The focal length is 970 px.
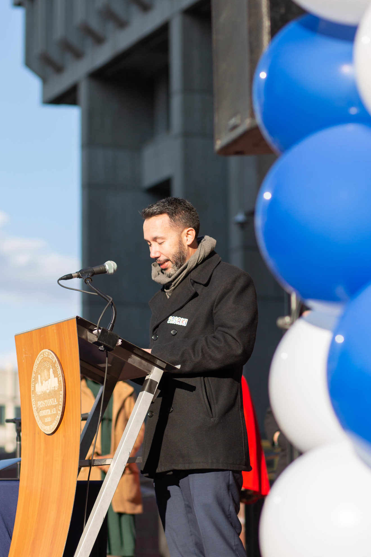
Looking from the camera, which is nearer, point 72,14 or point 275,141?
point 275,141

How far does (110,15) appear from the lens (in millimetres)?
21144

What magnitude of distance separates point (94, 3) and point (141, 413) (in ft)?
64.9

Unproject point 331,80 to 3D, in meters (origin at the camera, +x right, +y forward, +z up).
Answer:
(0.34, 2.28, 0.47)

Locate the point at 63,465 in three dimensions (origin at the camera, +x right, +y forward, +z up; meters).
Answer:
(-0.42, 3.29, -0.64)

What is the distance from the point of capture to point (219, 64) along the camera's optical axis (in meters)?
4.42

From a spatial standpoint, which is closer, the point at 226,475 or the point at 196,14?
the point at 226,475

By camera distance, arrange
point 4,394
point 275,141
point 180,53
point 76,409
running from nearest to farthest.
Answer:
point 275,141 < point 76,409 < point 180,53 < point 4,394

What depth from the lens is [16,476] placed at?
17.5 feet

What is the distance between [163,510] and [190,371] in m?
0.55

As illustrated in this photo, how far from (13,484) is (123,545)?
2.91 metres

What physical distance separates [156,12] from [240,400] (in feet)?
58.8

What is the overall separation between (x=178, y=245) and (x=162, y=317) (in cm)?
28

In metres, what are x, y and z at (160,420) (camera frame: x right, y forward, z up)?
(-0.09, 3.49, -0.51)

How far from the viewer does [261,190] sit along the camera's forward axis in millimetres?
2328

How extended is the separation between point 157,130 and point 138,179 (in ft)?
4.77

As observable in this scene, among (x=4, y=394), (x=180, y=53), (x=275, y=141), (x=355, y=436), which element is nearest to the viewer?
(x=355, y=436)

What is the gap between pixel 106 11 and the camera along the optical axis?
21.1 metres

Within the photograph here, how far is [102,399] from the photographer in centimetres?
356

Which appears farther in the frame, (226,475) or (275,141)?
(226,475)

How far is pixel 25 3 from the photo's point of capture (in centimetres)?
2396

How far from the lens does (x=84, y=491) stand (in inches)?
153

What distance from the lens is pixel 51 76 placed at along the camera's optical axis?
2353 cm
